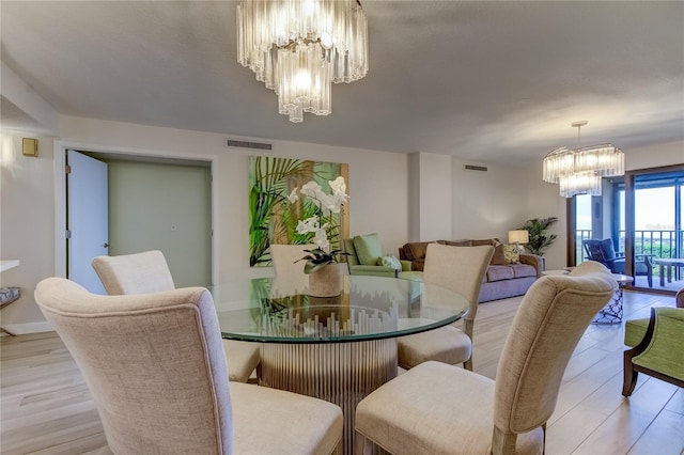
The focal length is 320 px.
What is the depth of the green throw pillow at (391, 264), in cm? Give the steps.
Endpoints: (378, 260), (402, 267)
Physical span ≈ 36.2 cm
Span in the image = √((402 − 378)² + (267 − 260)²) = 25 px
Depth = focal length × physical span ÷ span in the image = 320 × 36.2 ÷ 25 = 463.4 cm
